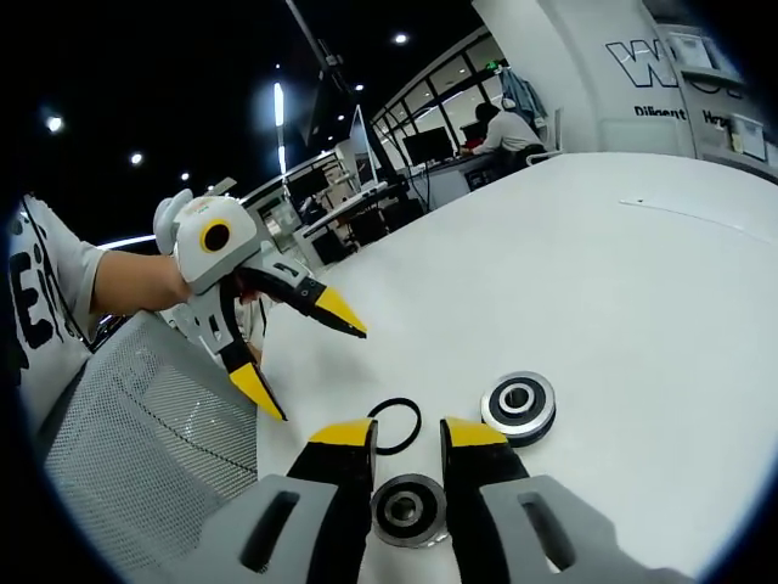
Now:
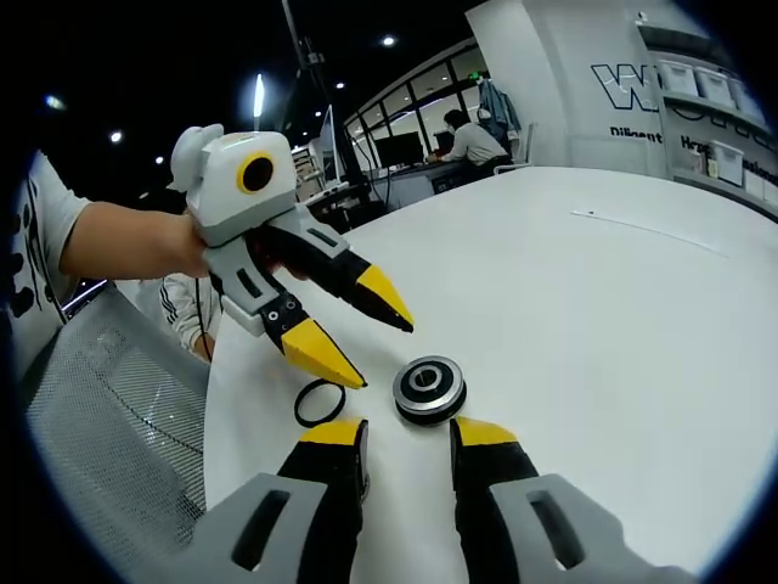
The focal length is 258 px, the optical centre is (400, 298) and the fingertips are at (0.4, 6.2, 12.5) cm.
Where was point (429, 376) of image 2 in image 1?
[519, 395]
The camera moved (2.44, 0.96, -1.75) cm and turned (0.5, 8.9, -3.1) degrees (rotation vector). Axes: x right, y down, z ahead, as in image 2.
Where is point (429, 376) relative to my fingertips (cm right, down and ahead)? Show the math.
In image 1: (519, 395)
Lens distortion: too large to triangulate
Depth ~ 14.6 cm
Right of the camera ~ 1.7 cm
Down from the camera ~ 4.6 cm
From the fingertips = (right, down, depth) - fingertips = (1.7, 4.6, 14.6) - (0.4, 6.2, 12.5) = (1.3, -1.6, 2.1) cm
Between the fingers? no
